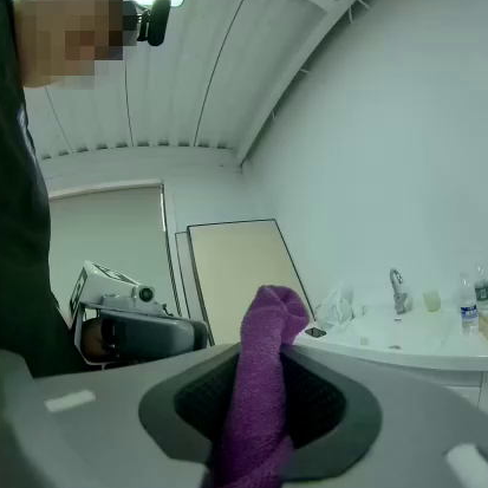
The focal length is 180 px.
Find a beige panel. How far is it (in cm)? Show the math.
Location: (240, 275)
Edge pixels: (197, 287), (293, 264)
Size in pixels = sqrt((293 - 197)**2 + (287 - 264)**2) = 99 px
True size ~ 93.3 cm
Distance from the camera = focal length * true size / size in pixels = 180 * 93.3 / 99 = 169.6 cm
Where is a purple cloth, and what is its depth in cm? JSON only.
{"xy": [259, 412], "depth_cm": 6.7}
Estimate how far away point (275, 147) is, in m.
1.785
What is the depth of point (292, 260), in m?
1.823
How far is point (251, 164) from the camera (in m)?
2.315
